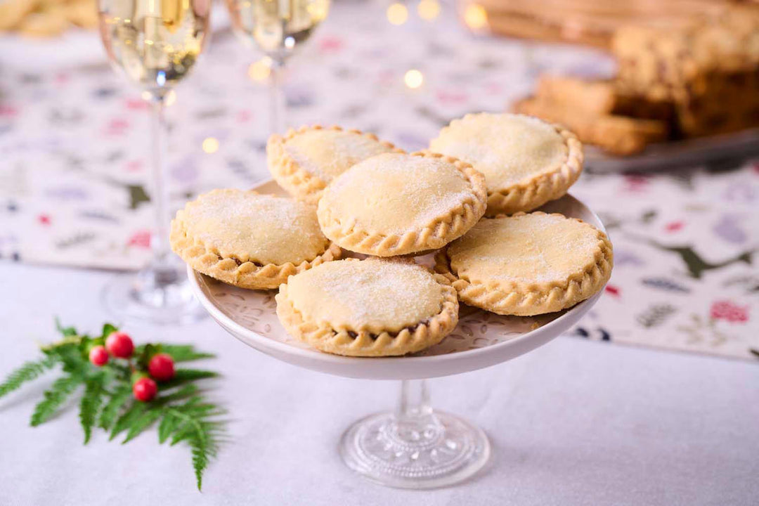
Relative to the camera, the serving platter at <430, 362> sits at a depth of 23.3 in.
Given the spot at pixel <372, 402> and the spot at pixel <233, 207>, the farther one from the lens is the spot at pixel <372, 402>.
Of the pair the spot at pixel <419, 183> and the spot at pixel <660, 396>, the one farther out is the spot at pixel <660, 396>.
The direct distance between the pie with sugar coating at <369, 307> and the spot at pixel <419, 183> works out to 3.2 in.
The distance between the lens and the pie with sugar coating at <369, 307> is 23.7 in.
